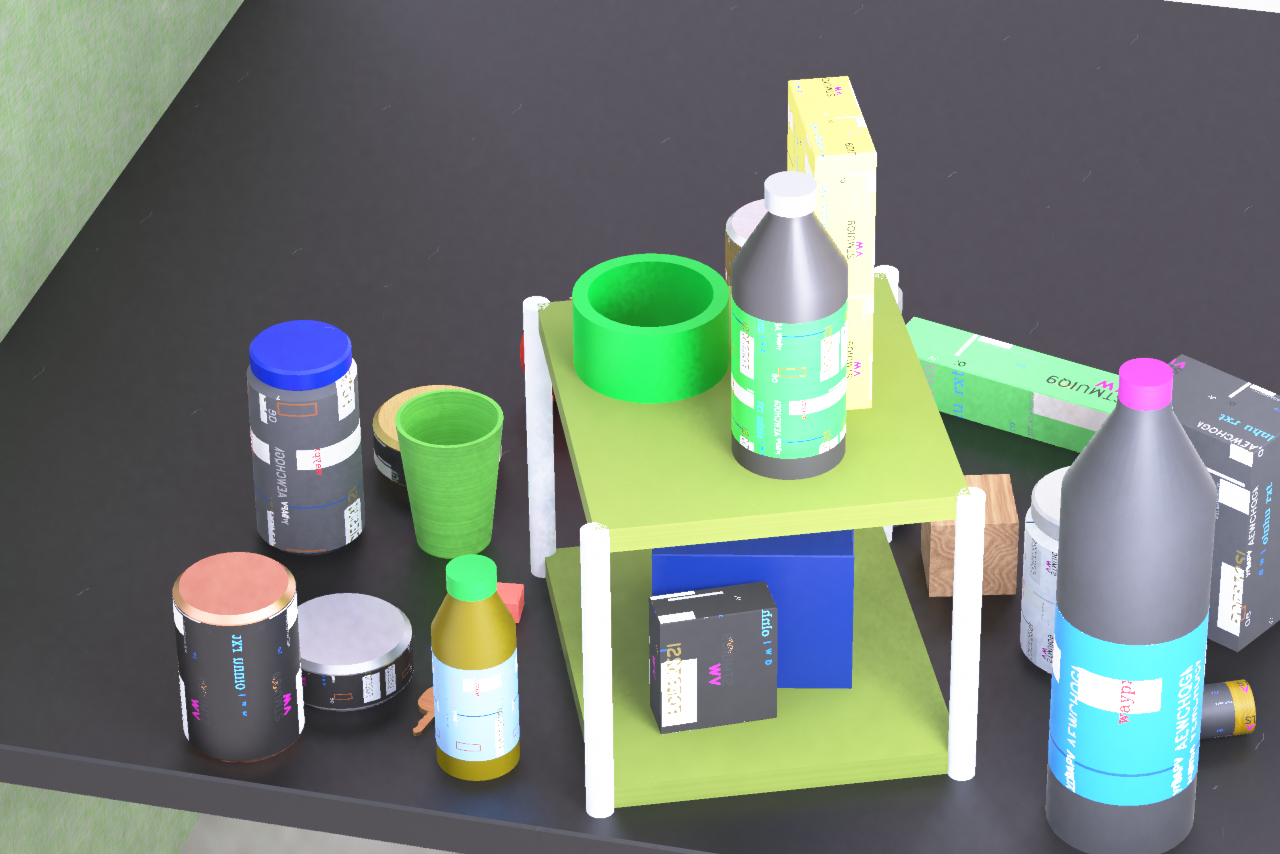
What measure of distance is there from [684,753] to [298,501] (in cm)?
33.8

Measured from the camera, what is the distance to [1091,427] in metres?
2.96

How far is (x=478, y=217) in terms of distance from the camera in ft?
10.66

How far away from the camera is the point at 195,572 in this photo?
268.2 centimetres

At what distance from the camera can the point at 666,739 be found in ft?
8.84

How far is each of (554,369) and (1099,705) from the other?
0.40m

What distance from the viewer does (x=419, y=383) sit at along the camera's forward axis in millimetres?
3062

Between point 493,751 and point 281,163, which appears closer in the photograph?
point 493,751

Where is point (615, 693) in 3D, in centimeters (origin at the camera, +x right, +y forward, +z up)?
(-1.5, 273.3, -16.3)

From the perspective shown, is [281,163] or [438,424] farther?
[281,163]

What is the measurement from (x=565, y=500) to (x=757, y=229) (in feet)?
1.47

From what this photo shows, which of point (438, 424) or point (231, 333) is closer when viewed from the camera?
point (438, 424)

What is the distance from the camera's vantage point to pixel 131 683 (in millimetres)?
2774

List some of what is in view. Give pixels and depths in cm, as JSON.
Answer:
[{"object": "box", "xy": [713, 657], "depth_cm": 267.4}, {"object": "jar", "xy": [305, 437], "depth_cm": 283.2}]

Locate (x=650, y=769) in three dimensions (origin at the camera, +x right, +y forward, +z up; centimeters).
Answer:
(0.6, 266.9, -20.5)

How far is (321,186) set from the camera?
329.0 centimetres

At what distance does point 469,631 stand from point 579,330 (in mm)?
193

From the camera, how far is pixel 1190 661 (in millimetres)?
2555
